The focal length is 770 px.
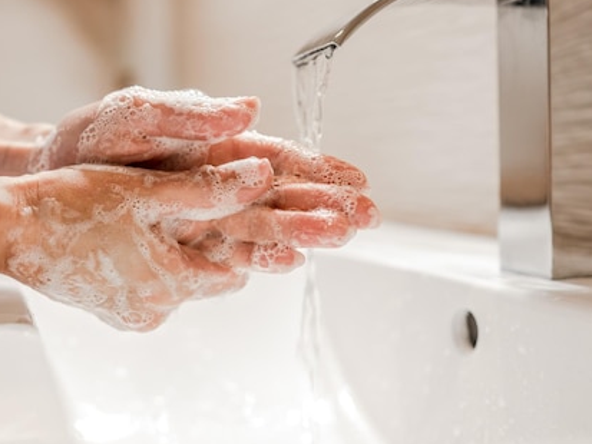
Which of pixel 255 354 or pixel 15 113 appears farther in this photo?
pixel 15 113

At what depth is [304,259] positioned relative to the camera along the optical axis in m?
0.54

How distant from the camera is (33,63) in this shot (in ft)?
6.81

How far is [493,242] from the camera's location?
33.2 inches

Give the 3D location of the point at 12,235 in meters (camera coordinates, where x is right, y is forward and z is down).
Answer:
(-0.16, 0.44, 0.01)

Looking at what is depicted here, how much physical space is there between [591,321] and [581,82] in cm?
20

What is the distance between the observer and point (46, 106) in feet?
6.88

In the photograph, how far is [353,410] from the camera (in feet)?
2.28

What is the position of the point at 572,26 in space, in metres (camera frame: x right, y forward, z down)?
(0.20, 0.58, -0.14)

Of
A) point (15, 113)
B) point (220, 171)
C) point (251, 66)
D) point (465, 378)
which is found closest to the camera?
point (220, 171)

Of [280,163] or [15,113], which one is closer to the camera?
[280,163]

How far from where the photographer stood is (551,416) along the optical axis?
49cm

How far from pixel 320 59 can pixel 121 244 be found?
0.20m

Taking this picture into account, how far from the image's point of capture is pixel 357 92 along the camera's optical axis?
3.69 ft

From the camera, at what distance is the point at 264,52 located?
1.50m

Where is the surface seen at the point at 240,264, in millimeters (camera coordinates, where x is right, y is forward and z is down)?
(-38, 521, 29)

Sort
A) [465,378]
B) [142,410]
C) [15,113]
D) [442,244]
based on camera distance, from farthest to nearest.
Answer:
[15,113], [442,244], [142,410], [465,378]

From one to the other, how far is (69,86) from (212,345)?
152cm

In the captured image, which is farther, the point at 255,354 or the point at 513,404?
the point at 255,354

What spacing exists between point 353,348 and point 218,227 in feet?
0.88

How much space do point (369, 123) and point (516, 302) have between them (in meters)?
0.59

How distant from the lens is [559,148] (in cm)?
59

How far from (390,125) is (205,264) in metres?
0.60
